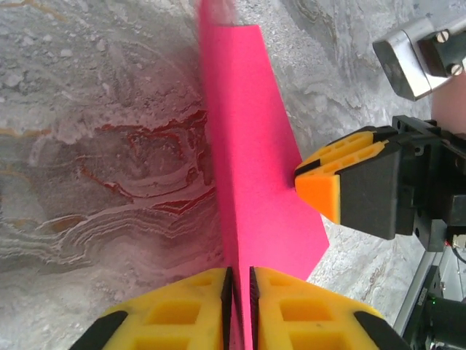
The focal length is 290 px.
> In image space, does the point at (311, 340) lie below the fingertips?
Yes.
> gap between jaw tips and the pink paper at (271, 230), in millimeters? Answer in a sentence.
The gap between the jaw tips and the pink paper at (271, 230) is about 108 mm.
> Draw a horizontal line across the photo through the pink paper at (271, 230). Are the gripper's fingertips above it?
No.
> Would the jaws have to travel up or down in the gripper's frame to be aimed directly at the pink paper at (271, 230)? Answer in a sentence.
For pointing at the pink paper at (271, 230), the required vertical shift in the tool frame is down.
